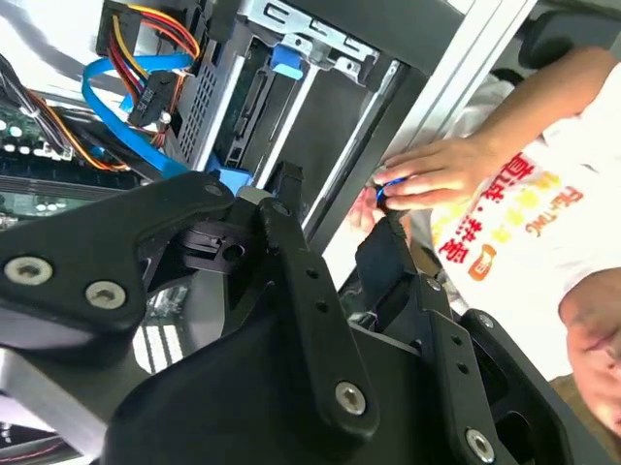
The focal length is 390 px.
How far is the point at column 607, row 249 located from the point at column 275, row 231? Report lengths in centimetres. 66.0 centimetres.
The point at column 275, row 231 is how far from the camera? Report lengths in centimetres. 10.7 centimetres.
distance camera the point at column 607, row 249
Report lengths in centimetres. 57.6 centimetres.
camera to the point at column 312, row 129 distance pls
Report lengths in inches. 11.6 inches.
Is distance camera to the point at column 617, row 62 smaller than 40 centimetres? No.
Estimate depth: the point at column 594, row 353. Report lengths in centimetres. 51.9 centimetres.
